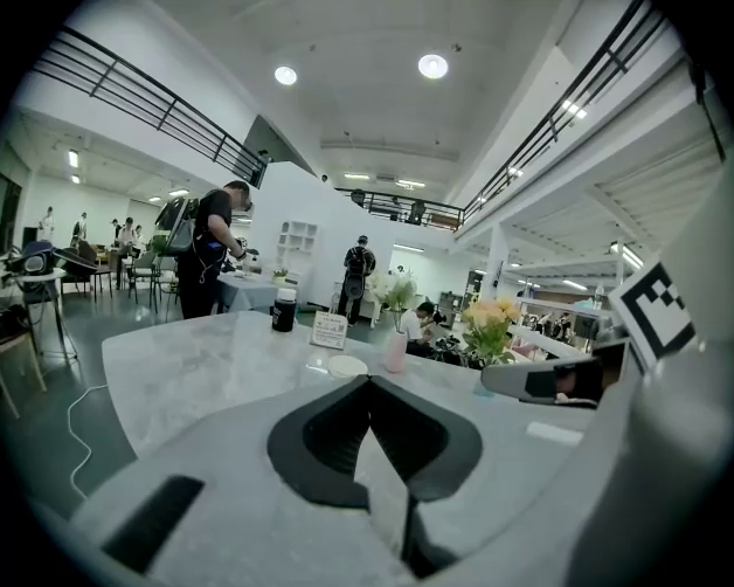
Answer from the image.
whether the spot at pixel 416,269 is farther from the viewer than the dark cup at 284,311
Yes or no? yes
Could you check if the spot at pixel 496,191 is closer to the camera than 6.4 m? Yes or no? yes
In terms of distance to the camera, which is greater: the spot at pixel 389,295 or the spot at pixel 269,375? the spot at pixel 389,295
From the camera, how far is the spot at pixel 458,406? 0.38 m
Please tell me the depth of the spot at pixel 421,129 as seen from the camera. 3.77 m
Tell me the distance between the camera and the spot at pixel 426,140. 4.17 m
